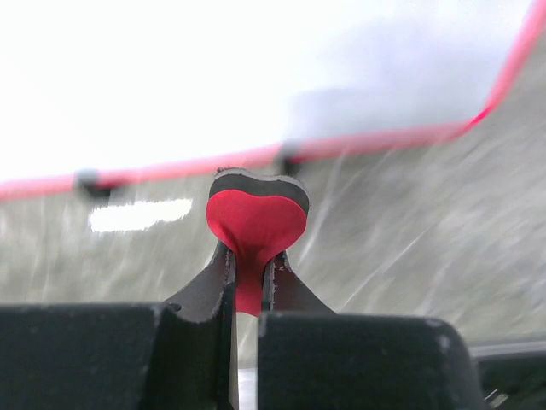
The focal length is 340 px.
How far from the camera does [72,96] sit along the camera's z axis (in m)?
0.193

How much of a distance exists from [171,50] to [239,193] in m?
0.107

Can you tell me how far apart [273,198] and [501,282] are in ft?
0.979

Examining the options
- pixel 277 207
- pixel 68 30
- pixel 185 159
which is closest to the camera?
pixel 277 207

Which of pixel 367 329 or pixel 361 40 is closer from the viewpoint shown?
pixel 367 329

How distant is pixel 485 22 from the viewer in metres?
0.181

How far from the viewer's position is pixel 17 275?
0.293m

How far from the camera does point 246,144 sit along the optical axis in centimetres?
23.3

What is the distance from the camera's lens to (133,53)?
177 mm

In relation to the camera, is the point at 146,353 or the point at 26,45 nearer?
the point at 146,353

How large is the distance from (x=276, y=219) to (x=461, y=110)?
183 mm

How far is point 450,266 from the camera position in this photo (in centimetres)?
30.4

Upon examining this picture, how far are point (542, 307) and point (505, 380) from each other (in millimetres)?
82

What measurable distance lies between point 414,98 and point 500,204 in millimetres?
147

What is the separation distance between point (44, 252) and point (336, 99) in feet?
0.896

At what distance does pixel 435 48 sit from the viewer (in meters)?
0.189

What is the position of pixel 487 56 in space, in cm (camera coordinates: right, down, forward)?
(12.9, -9.0, 19.7)

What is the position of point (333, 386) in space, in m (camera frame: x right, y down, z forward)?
(0.006, 0.018, 0.033)

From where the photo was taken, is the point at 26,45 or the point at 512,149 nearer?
the point at 26,45

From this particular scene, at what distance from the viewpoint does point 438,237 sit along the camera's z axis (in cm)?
29.6

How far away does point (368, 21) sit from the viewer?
0.175 m

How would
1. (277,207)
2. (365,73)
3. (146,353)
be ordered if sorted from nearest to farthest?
(146,353)
(277,207)
(365,73)

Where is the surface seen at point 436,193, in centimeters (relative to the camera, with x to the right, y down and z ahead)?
(14.1, -1.2, 28.4)
